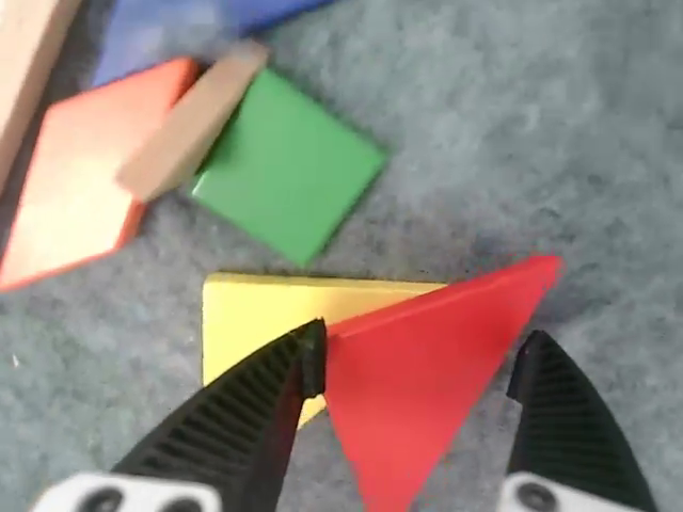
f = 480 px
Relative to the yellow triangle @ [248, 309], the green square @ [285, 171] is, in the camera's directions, 11mm right, 33mm up and 10mm back.
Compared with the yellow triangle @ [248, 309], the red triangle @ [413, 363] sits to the right in the photo.
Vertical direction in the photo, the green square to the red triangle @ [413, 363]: down.
